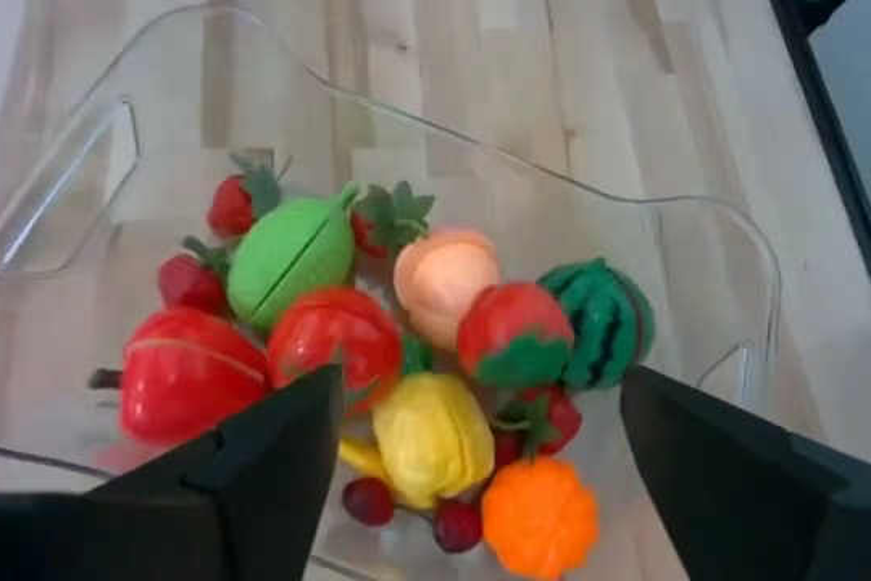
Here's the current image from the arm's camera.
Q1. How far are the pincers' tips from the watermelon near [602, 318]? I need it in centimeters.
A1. 13.3 cm

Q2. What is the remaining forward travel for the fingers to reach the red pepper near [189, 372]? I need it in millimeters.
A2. 85 mm

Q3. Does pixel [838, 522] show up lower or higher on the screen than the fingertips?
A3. Lower

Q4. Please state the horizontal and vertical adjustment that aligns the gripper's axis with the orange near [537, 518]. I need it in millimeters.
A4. 32 mm to the right / 106 mm down

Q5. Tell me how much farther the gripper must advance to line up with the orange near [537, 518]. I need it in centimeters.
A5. 7.6 cm

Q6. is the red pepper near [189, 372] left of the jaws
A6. Yes

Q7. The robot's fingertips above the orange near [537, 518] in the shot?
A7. Yes

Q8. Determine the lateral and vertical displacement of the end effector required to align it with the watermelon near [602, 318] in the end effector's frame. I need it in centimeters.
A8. 6.1 cm to the right / 3.1 cm down

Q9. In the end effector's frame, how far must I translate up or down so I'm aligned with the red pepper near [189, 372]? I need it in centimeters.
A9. 4.2 cm down

